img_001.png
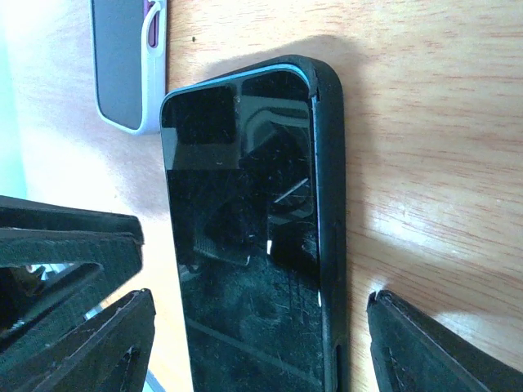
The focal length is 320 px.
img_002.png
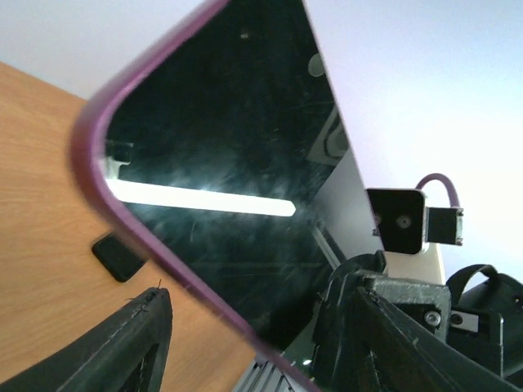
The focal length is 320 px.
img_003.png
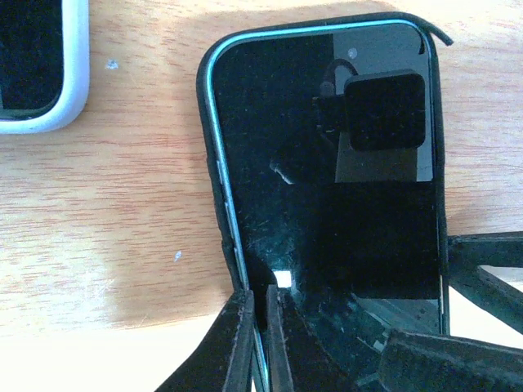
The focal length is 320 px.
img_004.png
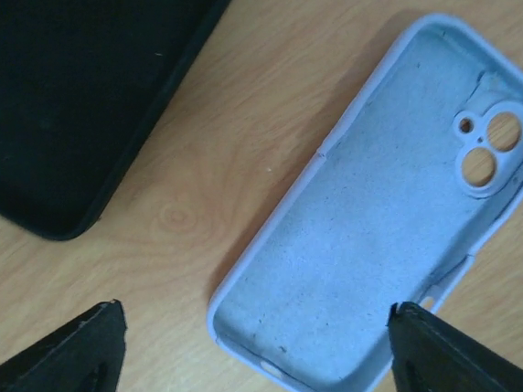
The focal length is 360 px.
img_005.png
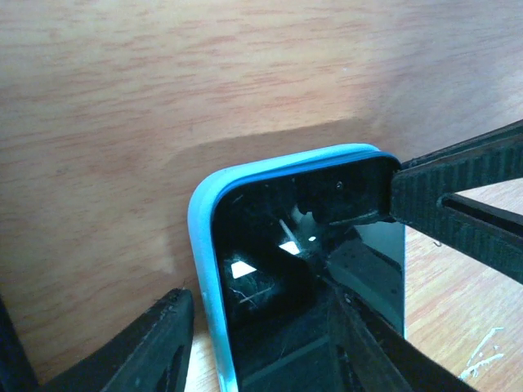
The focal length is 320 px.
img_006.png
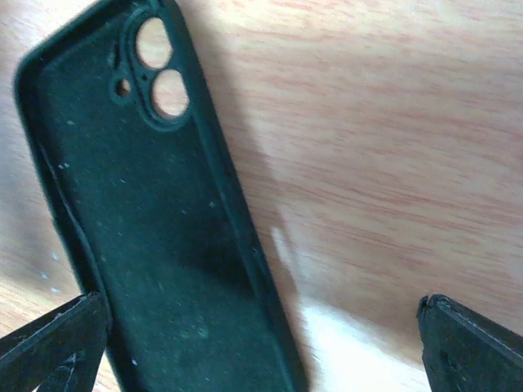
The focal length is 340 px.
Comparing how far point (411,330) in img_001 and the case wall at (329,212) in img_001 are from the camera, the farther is the case wall at (329,212) in img_001.
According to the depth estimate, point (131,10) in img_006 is 4.3 in from the camera.
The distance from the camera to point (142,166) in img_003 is 3.8 in.
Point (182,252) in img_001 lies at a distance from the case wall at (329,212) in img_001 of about 2.9 in.
